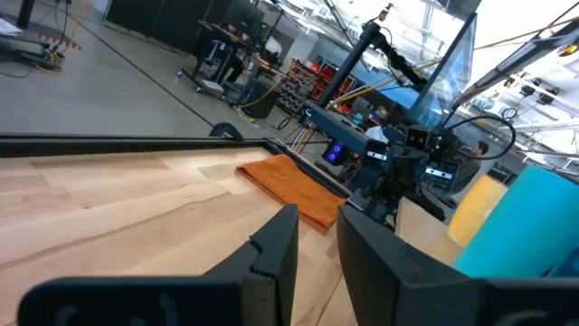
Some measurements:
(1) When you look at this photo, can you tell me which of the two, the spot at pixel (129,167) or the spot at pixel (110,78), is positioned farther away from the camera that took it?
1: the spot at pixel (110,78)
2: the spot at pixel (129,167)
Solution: 1: the spot at pixel (110,78)
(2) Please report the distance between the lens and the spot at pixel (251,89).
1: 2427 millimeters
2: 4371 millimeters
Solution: 2: 4371 millimeters
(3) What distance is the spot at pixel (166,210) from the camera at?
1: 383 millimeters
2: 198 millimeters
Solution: 1: 383 millimeters
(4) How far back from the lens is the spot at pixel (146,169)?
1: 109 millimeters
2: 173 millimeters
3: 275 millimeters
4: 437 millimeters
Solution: 4: 437 millimeters
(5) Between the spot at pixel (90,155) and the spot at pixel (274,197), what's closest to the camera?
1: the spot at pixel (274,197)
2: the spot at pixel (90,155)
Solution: 2: the spot at pixel (90,155)
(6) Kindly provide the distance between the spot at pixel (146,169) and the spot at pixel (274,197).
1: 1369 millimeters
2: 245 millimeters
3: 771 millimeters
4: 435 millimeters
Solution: 2: 245 millimeters
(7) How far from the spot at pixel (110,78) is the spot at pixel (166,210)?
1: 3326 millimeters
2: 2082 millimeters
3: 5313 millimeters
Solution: 1: 3326 millimeters
